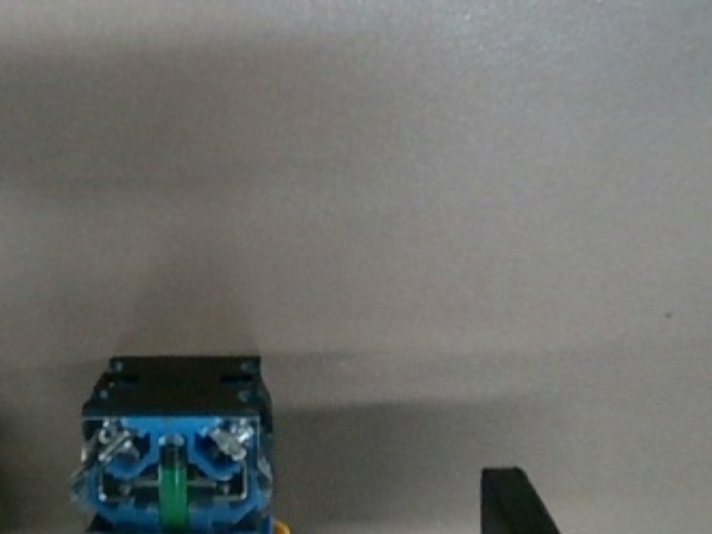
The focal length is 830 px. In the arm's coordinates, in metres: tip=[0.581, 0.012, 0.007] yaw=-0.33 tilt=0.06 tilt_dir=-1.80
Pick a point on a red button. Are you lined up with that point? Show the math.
Red button: pixel (176, 526)
Spot straight below the gripper: (237, 485)
Error right in the picture ~ -0.010 m
Error up in the picture ~ 0.000 m
Picture right, in the arm's axes = (cos(yaw), sin(yaw)) = (cos(-0.33), sin(-0.33)) = (0.946, -0.324)
Picture up, in the arm's axes = (-sin(yaw), cos(yaw)) = (0.324, 0.946)
Move = error right * picture right + error up * picture up = -0.010 * (0.946, -0.324) + 0.000 * (0.324, 0.946) = (-0.009, 0.003) m
Goal = tip + move = (0.581, 0.012) + (-0.009, 0.003) = (0.572, 0.015) m
Length of the move = sqrt((-0.009)**2 + 0.003**2) = 0.009 m
Lined up (within 0.02 m)? 0.009 < 0.02, so yes
